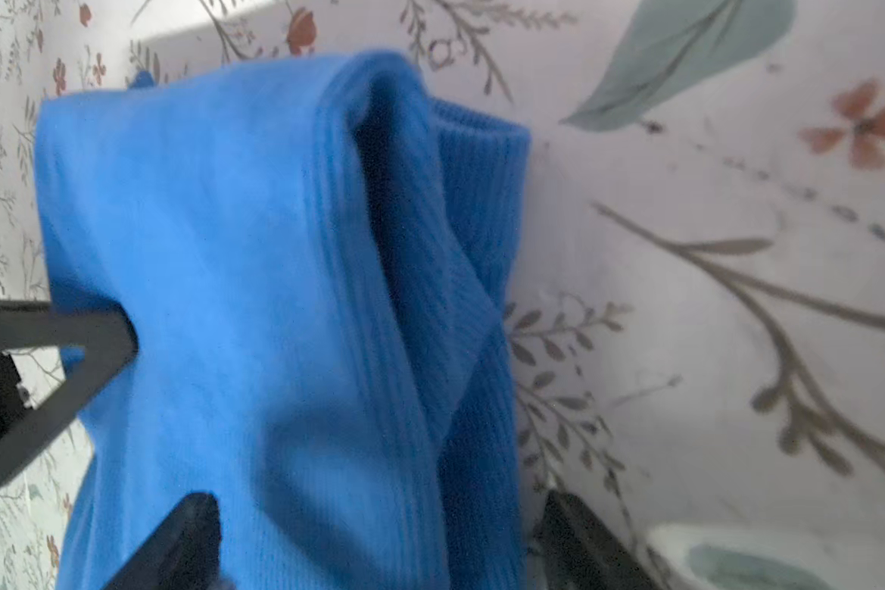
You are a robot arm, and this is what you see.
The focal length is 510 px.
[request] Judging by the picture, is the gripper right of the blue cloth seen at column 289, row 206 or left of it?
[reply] Right
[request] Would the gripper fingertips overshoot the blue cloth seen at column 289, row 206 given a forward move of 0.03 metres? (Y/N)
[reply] Y
